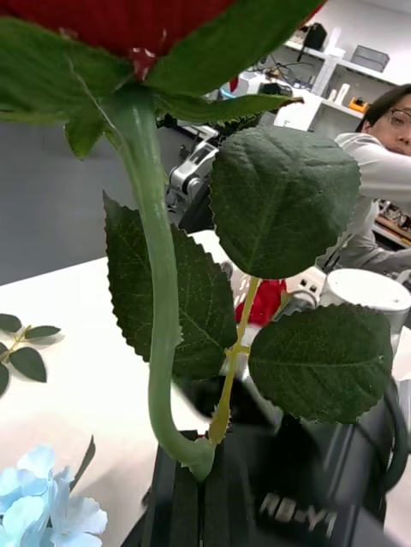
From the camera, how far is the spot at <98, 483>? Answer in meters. About 0.340 meters.
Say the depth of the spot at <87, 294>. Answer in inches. It's 22.5 inches away.
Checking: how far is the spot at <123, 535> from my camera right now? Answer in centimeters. The depth is 31.1 centimeters.
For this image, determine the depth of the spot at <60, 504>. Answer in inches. 8.9 inches, roughly.
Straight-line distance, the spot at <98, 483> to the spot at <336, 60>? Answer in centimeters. About 587.1 centimeters, straight-line.
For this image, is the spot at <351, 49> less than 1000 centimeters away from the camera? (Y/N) Y
